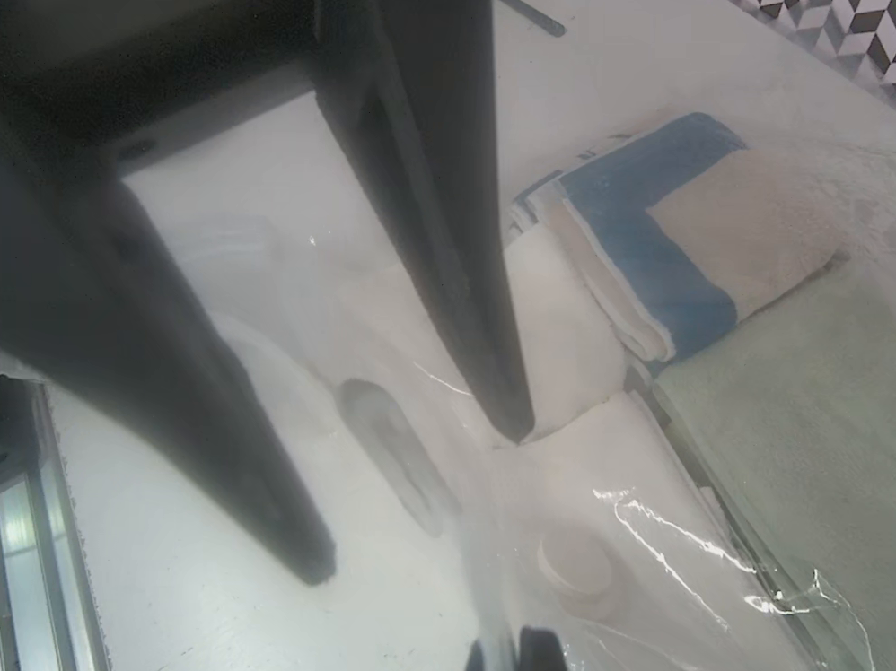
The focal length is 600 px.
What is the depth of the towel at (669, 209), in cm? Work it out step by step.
True size ≈ 17.1 cm
Edge pixels: (613, 140), (752, 312)
Apparent size = √((752 − 613)² + (312 − 140)²) = 221 px
Depth = focal length × true size ÷ apparent size = 600 × 17.1 ÷ 221 = 46.4 cm
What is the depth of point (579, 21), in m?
0.638
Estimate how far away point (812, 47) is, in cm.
56.7
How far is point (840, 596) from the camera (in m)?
0.312
